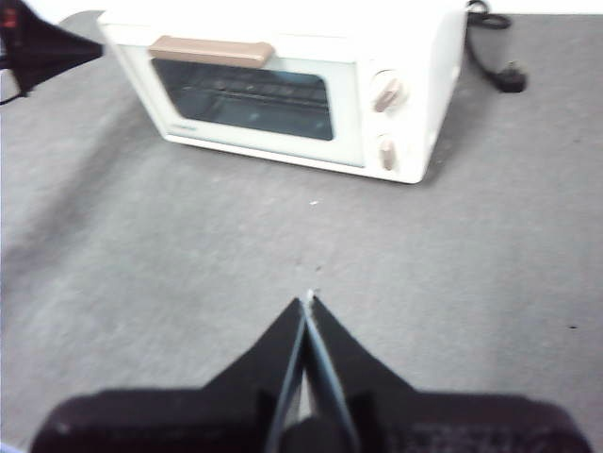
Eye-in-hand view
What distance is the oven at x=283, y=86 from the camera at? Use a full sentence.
The oven at x=283, y=86 sits 44.8cm from the camera.

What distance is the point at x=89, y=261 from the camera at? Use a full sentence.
The point at x=89, y=261 sits 52.8cm from the camera.

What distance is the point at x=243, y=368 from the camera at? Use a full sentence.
The point at x=243, y=368 sits 8.6cm from the camera.

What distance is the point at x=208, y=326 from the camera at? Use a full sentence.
The point at x=208, y=326 sits 45.0cm from the camera.

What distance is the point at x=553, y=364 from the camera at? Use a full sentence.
The point at x=553, y=364 sits 37.3cm from the camera.

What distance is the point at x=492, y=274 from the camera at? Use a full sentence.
The point at x=492, y=274 sits 43.3cm from the camera.

